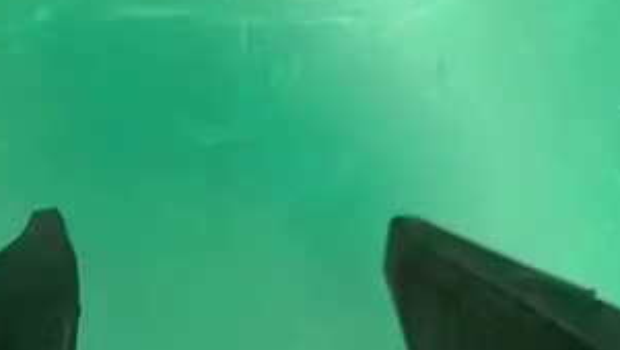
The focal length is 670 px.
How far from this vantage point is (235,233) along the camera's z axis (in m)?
0.155

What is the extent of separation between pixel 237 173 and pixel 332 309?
0.129 feet

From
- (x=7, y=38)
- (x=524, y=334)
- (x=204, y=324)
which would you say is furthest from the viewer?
(x=204, y=324)

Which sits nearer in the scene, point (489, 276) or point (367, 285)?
point (489, 276)

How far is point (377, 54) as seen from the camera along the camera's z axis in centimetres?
15.0

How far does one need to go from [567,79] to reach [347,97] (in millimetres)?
48

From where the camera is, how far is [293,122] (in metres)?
0.151

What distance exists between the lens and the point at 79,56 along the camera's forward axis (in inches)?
5.59

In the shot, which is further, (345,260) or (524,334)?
(345,260)

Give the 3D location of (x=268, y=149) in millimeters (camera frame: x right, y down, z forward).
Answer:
(-10, -6, 152)

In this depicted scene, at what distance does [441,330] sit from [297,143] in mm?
64

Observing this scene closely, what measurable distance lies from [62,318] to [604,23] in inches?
5.03

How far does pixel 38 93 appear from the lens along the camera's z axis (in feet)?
0.468

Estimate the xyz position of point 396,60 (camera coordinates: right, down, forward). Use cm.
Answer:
(1.8, -2.5, 15.1)

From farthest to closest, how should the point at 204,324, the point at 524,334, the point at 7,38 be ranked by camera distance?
the point at 204,324
the point at 7,38
the point at 524,334

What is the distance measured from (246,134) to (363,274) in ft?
0.140

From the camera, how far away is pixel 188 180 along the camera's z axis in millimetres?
151

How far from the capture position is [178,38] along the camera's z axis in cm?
14.4

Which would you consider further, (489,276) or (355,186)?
(355,186)

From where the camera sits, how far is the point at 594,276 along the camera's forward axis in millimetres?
168

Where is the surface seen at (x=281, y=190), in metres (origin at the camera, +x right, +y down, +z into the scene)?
(-0.007, 0.003, 0.154)

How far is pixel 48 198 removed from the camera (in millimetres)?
148

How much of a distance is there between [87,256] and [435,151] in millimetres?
83
